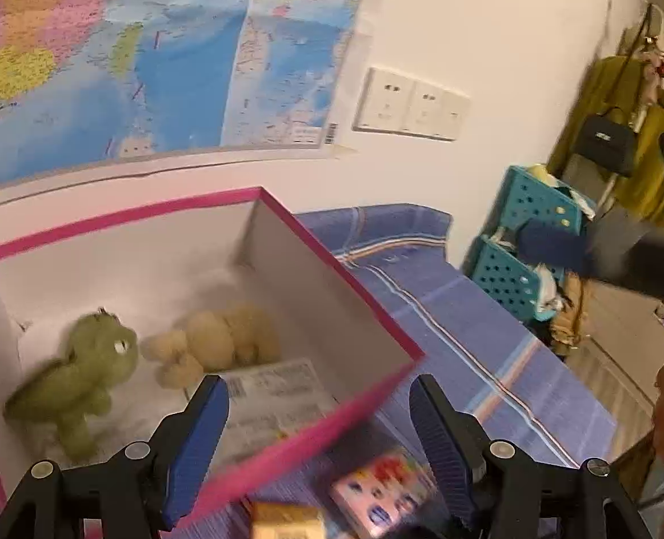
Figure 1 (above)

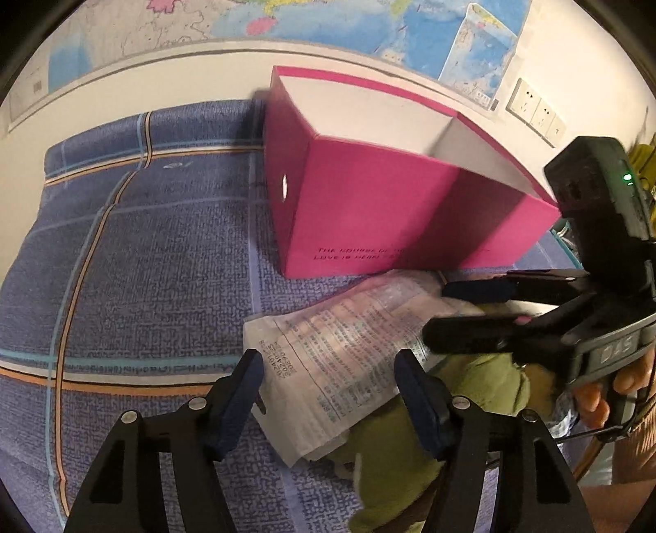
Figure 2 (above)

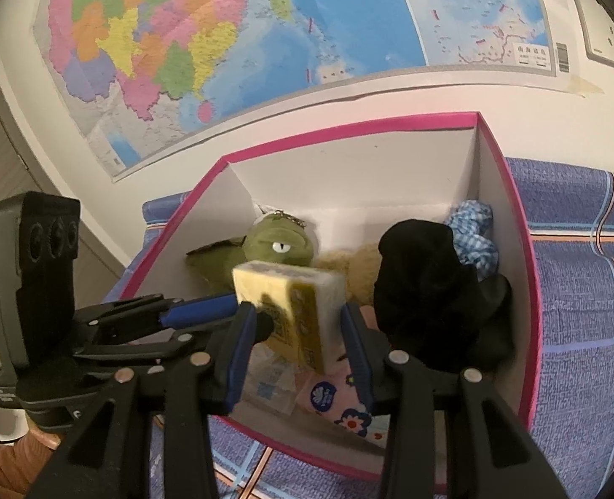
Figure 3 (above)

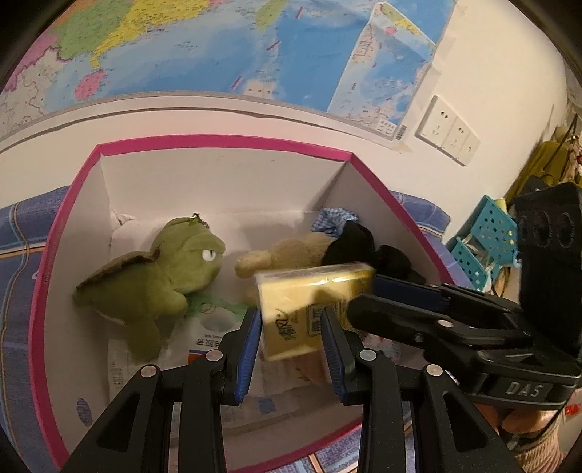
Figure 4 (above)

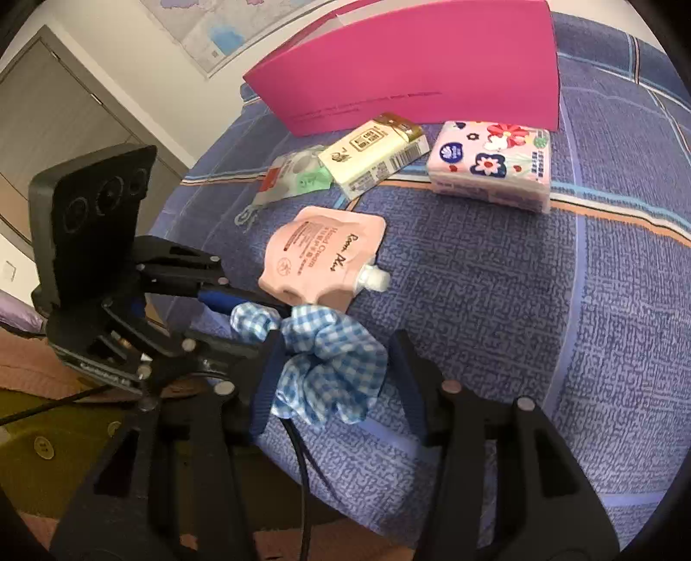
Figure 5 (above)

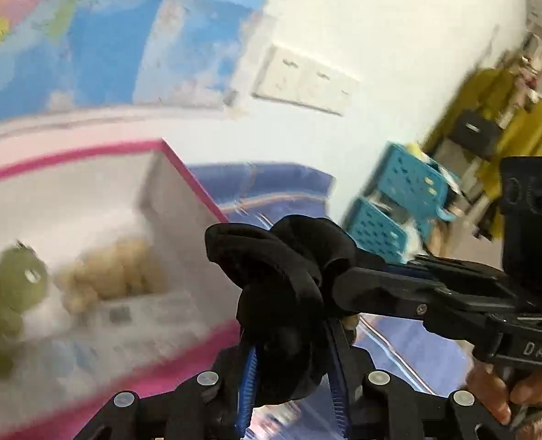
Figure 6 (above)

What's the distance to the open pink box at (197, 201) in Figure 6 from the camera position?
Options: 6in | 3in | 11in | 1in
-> 11in
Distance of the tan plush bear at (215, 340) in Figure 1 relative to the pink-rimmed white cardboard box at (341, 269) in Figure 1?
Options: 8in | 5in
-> 5in
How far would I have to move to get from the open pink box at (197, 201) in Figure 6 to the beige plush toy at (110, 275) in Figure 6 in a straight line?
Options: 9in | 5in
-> 5in
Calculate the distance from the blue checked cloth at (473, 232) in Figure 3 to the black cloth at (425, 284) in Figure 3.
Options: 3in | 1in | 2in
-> 3in
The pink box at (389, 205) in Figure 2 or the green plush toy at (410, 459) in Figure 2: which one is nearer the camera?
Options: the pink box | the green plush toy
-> the green plush toy
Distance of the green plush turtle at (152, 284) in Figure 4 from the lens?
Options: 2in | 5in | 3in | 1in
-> 5in
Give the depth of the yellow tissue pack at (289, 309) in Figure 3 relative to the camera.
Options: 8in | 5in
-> 5in
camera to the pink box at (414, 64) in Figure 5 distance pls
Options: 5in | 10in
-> 5in
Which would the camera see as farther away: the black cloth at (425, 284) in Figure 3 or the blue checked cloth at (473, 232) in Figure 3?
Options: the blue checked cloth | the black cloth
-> the blue checked cloth
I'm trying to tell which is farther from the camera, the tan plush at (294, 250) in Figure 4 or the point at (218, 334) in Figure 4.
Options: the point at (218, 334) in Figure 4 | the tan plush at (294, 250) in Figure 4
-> the tan plush at (294, 250) in Figure 4
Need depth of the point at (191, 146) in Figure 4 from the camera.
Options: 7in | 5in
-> 7in
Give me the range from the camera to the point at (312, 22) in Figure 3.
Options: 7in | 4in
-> 7in
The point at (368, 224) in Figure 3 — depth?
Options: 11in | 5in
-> 11in
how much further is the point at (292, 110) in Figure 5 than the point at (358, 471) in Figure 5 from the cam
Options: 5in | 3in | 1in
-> 5in
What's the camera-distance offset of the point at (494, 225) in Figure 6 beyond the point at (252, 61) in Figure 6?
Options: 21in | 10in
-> 21in
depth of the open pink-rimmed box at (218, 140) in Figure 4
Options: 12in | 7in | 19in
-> 7in
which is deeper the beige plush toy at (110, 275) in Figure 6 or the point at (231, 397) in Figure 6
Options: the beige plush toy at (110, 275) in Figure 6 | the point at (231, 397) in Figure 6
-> the beige plush toy at (110, 275) in Figure 6
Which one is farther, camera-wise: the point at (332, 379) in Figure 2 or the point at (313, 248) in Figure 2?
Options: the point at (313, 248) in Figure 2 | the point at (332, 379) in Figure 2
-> the point at (313, 248) in Figure 2
